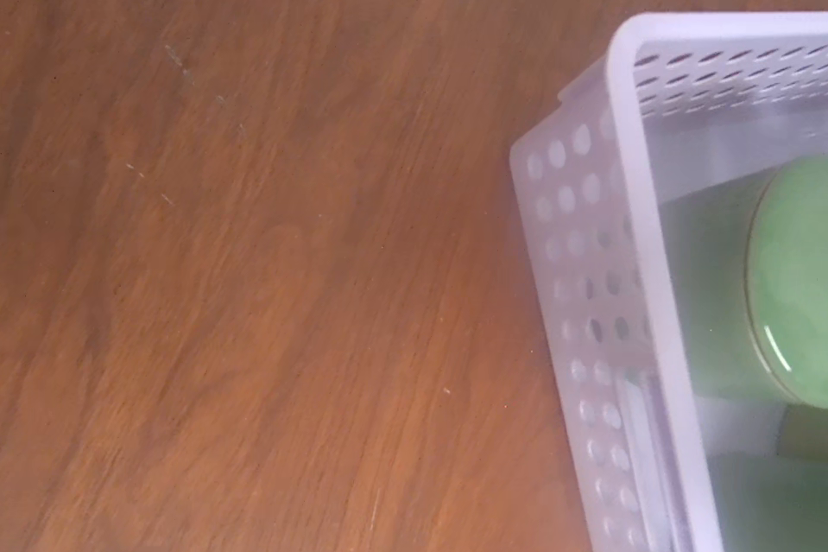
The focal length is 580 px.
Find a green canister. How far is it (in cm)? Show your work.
Location: (782, 244)
Opposite edges: (769, 171), (815, 406)
Size in pixels = √((815 - 769)² + (406 - 171)²) = 239 px
Physical size ≈ 8.1 cm
Depth = focal length · physical size / size in pixels = 580 · 8.1 / 239 = 19.7 cm
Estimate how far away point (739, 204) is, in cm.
21.3
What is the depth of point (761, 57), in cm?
23.1
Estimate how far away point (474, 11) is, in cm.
23.7
